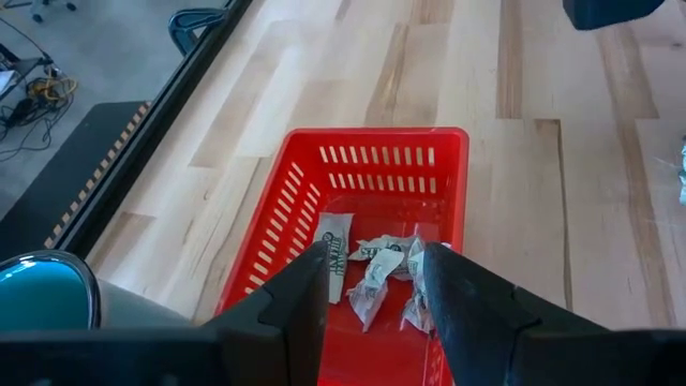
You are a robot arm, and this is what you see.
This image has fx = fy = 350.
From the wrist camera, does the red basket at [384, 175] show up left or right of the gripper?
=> right
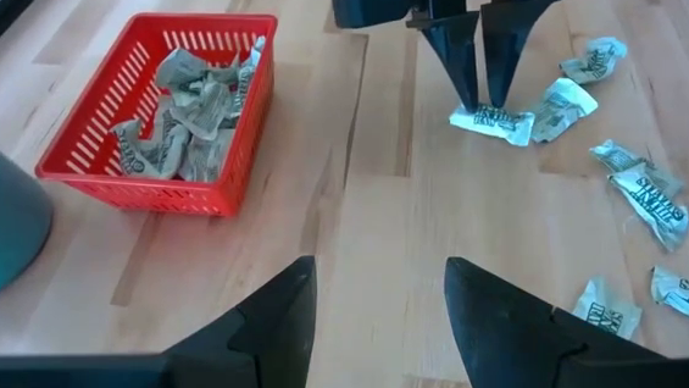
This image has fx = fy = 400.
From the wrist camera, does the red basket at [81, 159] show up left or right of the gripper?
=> left
